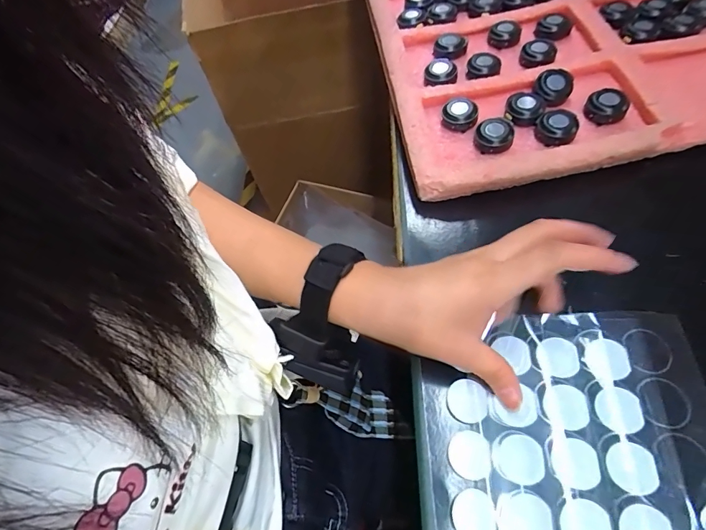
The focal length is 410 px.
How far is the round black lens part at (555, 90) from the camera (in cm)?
32.4
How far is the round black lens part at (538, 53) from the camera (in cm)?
35.1
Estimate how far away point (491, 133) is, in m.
0.31
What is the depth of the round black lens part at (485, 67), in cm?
35.2
